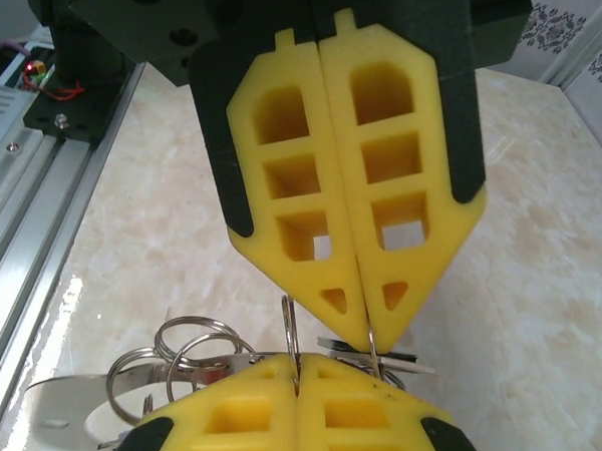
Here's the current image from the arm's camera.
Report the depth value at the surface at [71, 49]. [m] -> around 0.377 m
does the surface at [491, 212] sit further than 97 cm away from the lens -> no
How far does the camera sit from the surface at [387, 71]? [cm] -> around 7.0 cm
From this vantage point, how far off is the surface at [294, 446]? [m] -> around 0.059 m
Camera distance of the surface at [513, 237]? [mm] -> around 457 mm
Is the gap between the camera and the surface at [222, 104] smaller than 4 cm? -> no
